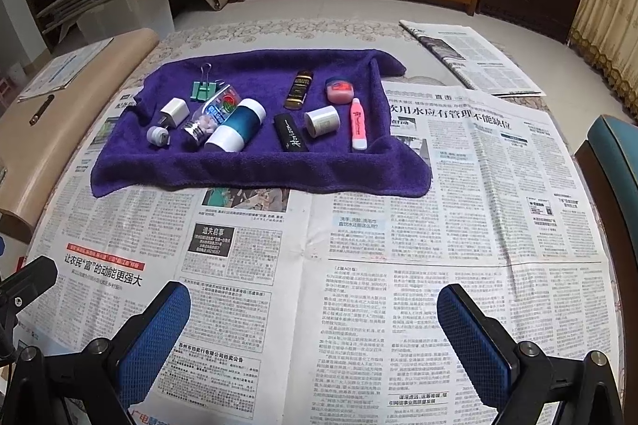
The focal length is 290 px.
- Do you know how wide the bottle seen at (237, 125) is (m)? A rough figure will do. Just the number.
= 0.03
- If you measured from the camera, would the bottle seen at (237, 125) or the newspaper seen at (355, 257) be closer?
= newspaper
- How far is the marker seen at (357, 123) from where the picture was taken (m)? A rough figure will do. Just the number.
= 0.31
